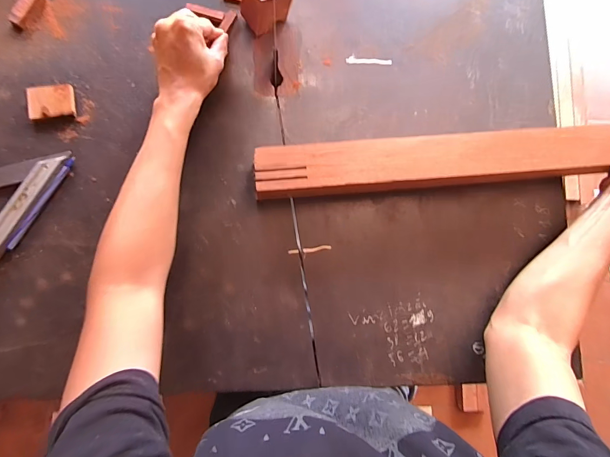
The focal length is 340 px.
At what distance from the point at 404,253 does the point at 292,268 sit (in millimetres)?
155

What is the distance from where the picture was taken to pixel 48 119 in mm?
454

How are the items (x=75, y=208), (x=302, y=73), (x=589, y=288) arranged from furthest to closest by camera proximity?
(x=302, y=73)
(x=75, y=208)
(x=589, y=288)

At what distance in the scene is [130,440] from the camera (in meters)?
0.240

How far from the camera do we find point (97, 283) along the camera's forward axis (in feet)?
1.064

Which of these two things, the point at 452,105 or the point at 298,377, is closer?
the point at 298,377

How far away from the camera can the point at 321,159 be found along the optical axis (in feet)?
1.370

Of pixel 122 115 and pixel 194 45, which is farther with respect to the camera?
pixel 122 115

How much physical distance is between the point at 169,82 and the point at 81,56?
161 millimetres

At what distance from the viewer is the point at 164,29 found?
40.0cm

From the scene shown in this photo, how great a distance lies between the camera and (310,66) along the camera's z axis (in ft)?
1.614

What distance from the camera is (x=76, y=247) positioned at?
17.24 inches

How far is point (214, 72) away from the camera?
0.438m

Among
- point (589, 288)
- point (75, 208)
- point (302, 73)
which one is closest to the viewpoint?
point (589, 288)

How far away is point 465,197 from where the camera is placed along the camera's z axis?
0.477 meters

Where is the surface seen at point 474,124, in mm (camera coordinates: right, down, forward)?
(246, -151, 494)

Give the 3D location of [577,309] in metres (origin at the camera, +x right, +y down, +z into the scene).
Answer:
(0.316, 0.094, 0.394)

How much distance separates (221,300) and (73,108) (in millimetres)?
327

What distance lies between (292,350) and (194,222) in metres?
0.212

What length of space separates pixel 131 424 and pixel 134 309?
10.1 cm

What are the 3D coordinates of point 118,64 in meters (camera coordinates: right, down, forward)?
(-0.259, -0.227, 0.470)

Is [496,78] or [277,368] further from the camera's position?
[496,78]

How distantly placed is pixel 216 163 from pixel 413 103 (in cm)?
29.5
